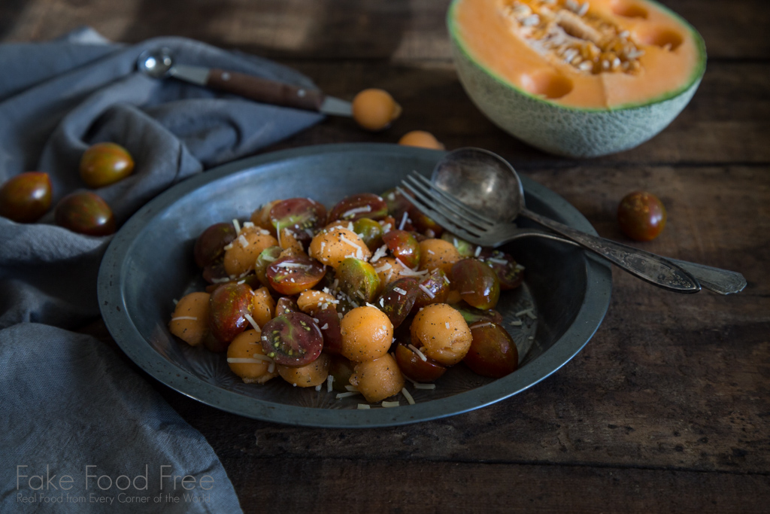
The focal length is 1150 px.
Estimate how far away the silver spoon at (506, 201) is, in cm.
64.5
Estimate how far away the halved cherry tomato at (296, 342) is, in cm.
55.9
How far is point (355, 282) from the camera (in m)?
0.588
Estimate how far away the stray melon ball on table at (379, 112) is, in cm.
75.9
